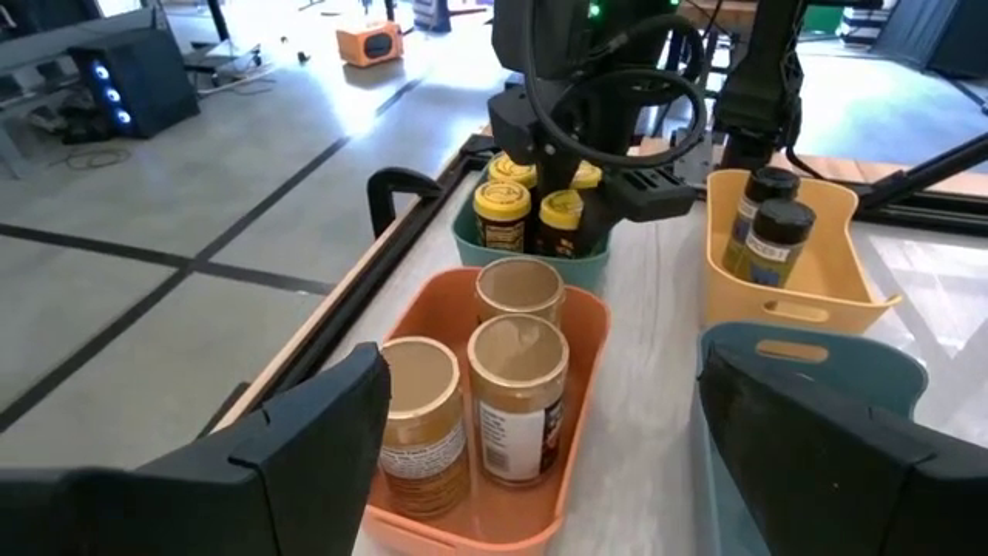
**Question:** How far left/right must the TCP travel to sit in line with the teal bin located at (866,369)?
Options: left: 242 mm | right: 242 mm
**Answer:** right: 242 mm

**Question:** How far left/right must the TCP travel to sit in line with the yellow plastic lid located at (502,198)?
**Answer:** left: 8 mm

**Question:** How far left/right must the TCP travel to sit in line with the yellow bin located at (825,301)?
Options: right: 232 mm | left: 232 mm
**Answer:** right: 232 mm

